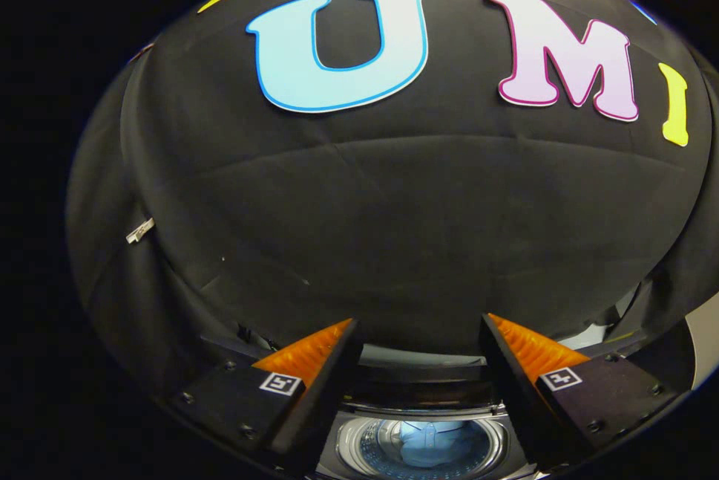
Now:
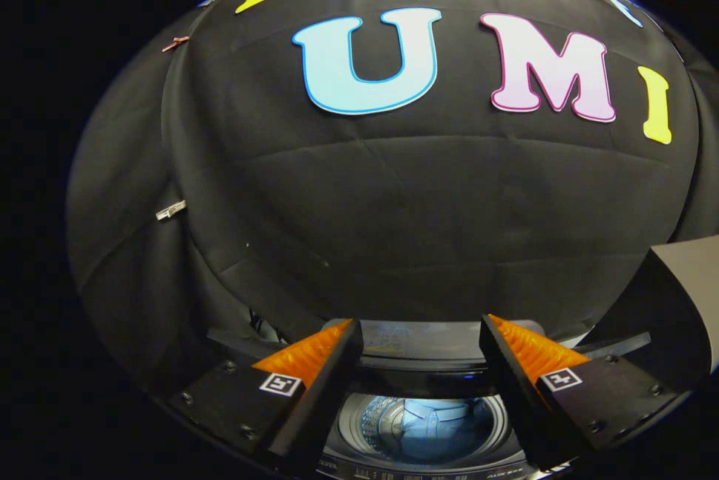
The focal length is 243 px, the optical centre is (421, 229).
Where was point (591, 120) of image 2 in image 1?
[612, 118]
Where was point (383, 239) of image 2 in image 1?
[366, 256]
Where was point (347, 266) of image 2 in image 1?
[330, 283]
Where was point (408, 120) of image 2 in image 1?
[391, 116]
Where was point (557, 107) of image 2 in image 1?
[577, 102]
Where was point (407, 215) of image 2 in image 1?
[393, 230]
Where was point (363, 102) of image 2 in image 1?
[330, 96]
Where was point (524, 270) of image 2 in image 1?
[524, 281]
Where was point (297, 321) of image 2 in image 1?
[286, 331]
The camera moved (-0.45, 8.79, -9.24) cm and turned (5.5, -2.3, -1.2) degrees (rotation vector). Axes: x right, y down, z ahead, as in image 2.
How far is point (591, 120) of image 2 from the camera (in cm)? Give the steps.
Same point in image 1: (612, 118)
Lens distortion: too large to triangulate
Estimated depth ≈ 44.1 cm
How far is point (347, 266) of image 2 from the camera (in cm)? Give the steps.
Same point in image 1: (330, 283)
Lens distortion: too large to triangulate
Estimated depth ≈ 66.2 cm
